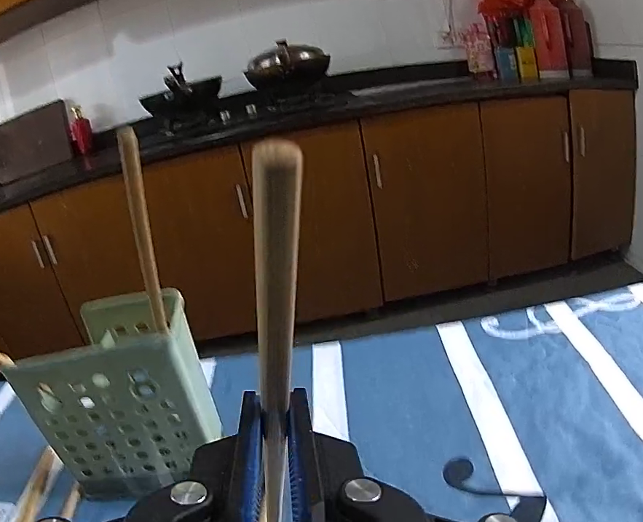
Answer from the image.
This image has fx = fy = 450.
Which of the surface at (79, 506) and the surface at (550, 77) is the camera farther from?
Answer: the surface at (550, 77)
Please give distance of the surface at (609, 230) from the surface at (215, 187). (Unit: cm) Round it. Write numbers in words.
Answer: one hundred fifty-three centimetres
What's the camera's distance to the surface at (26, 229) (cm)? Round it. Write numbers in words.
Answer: one hundred thirty-two centimetres
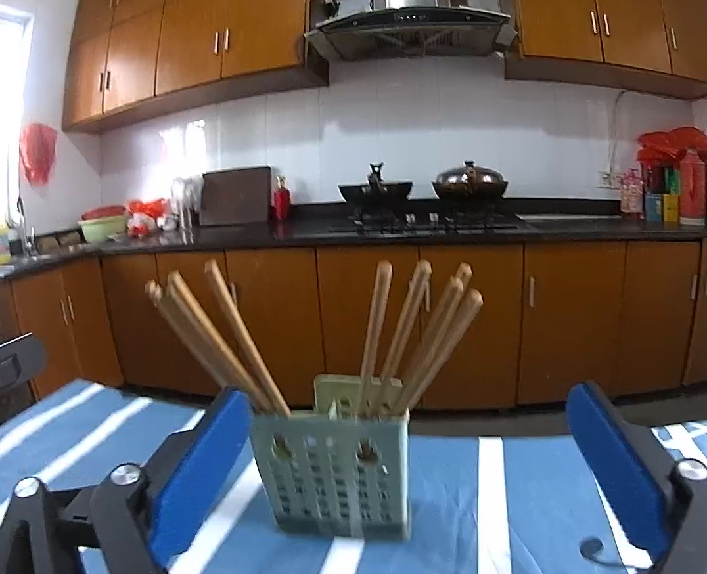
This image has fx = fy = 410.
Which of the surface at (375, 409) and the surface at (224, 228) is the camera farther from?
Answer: the surface at (224, 228)
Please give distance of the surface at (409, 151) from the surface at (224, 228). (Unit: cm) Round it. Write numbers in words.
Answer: ninety-seven centimetres
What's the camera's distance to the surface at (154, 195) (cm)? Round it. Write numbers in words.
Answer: two hundred twenty-one centimetres
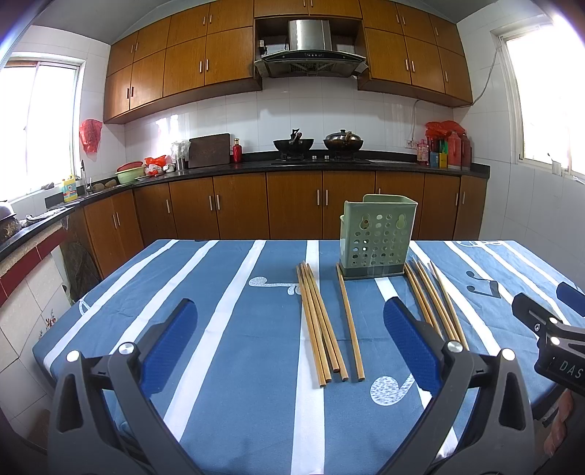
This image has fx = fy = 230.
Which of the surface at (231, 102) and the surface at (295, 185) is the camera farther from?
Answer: the surface at (231, 102)
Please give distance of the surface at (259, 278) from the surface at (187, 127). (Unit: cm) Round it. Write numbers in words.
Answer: two hundred eight centimetres
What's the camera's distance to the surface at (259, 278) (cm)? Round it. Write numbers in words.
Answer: forty-one centimetres
